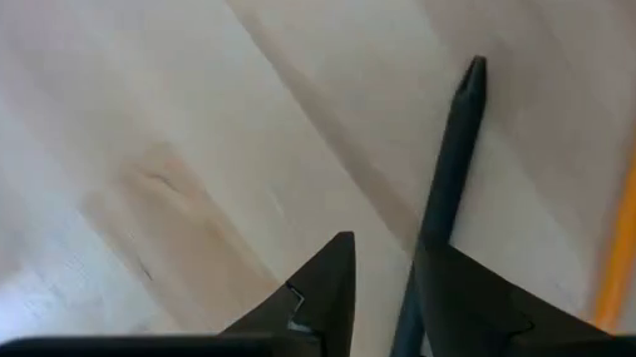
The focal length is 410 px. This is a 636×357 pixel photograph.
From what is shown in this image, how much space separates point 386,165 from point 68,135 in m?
0.109

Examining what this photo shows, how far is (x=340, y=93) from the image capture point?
0.129 m

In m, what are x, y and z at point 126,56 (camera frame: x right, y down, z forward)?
(-0.062, -0.039, 0.136)

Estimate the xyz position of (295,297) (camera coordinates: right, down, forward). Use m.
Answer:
(-0.004, 0.020, 0.070)

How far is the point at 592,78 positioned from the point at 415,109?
0.054m

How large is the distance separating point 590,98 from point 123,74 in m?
0.148

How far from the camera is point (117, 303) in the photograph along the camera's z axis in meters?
0.157

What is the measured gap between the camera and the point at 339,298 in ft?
0.232

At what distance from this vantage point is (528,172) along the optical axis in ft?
0.412

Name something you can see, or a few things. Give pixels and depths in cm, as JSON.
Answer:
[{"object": "dark pen", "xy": [447, 188], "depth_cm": 12.8}]

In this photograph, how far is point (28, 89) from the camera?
5.63 inches

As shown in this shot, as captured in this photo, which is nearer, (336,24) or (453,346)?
(453,346)

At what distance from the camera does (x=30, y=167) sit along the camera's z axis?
14.9cm

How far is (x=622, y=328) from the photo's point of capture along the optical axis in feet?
0.439

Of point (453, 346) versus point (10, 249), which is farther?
point (10, 249)

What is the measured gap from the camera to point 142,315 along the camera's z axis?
157mm

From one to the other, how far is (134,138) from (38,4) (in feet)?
0.167
